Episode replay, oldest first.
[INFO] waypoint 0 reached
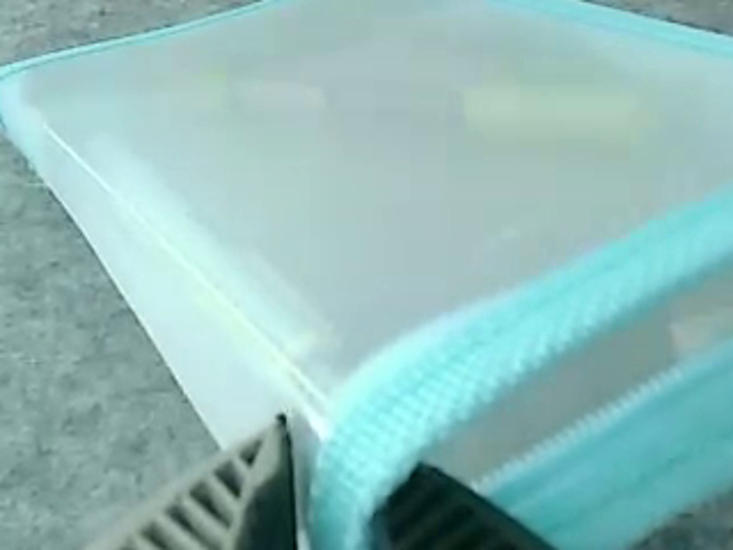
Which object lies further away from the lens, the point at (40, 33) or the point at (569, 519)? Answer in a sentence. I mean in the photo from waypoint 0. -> The point at (40, 33), it's more distant.
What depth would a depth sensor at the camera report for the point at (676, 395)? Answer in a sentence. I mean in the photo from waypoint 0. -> Its depth is about 12.4 cm.
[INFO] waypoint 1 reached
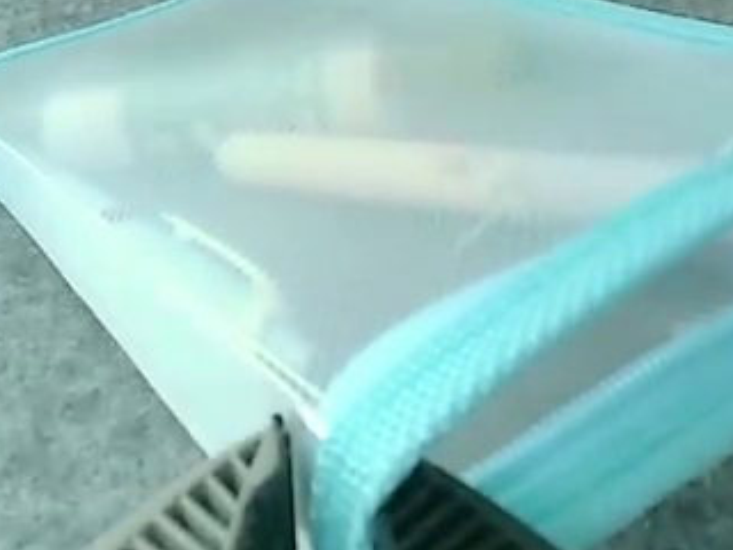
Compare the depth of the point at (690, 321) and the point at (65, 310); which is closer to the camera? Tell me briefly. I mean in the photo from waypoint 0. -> The point at (690, 321).
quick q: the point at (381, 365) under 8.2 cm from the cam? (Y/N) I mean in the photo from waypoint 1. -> N.
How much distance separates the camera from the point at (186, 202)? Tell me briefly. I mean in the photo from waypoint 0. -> Close to 17.0 cm.
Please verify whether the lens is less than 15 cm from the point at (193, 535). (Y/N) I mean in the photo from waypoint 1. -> Y.
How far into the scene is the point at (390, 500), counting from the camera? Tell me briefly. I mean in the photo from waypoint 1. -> 11.4 cm, roughly.
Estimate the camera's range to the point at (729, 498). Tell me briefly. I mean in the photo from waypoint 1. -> 19.8 cm.
